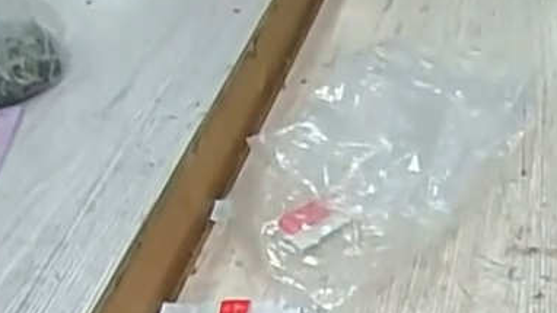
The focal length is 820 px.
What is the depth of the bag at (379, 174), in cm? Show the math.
Opposite edges: (270, 278), (500, 67)
Real span ≈ 33.1 cm
Span in pixels = √((500 − 270)² + (278 − 67)²) = 312 px
Distance from the camera = focal length × real span / span in pixels = 820 × 33.1 / 312 = 87.0 cm
